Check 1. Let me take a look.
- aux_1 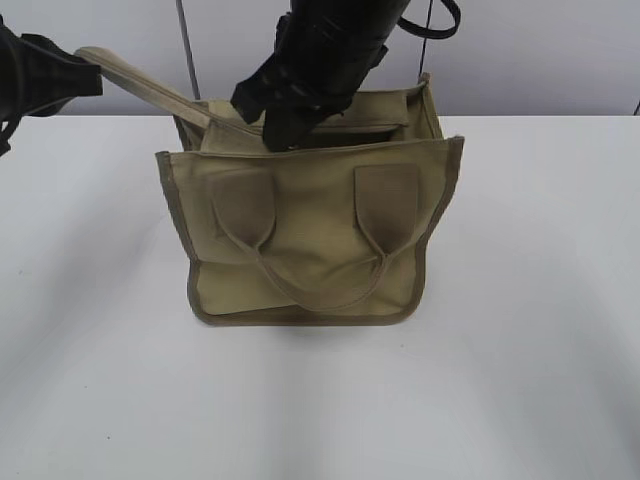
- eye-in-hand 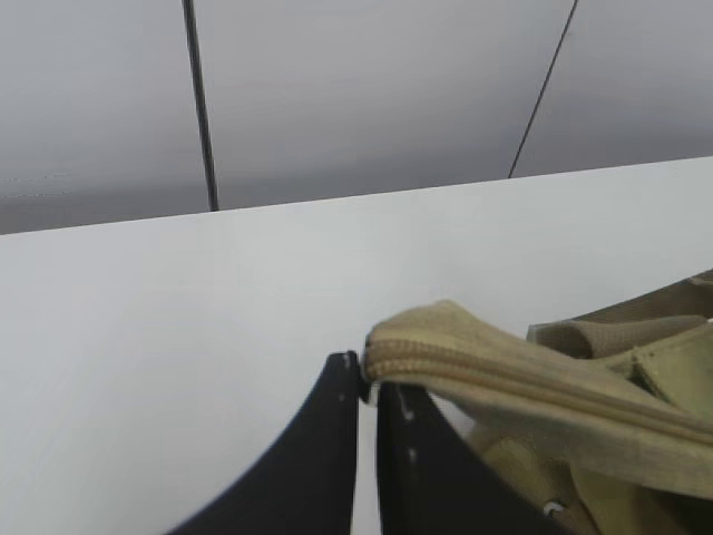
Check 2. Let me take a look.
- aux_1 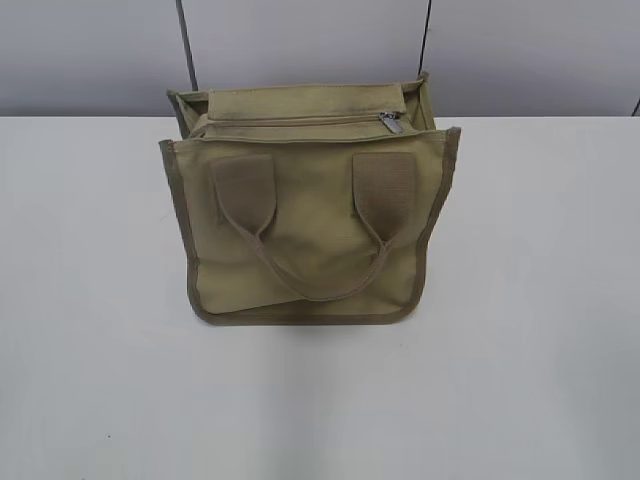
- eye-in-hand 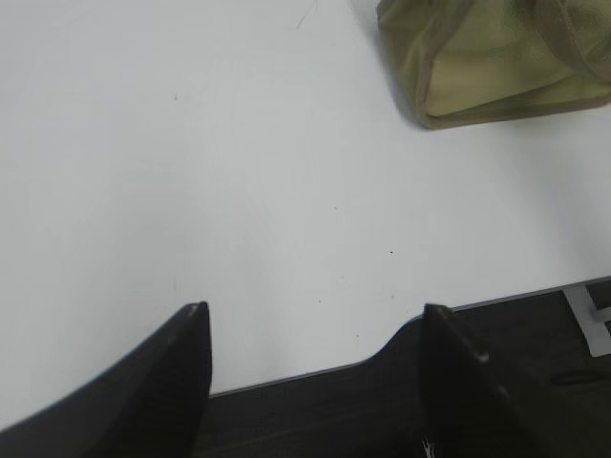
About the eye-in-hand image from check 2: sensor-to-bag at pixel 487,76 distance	38.1 cm
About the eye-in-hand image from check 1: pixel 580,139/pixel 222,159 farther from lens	pixel 580,139
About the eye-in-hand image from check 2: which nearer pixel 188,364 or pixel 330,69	pixel 188,364
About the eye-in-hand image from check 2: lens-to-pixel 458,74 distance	37.8 cm
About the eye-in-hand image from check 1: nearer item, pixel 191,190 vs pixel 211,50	pixel 211,50
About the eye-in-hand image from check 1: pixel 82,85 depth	44.9 cm
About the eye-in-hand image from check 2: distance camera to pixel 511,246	36.8 cm
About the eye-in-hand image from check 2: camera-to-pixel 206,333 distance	11.4 cm
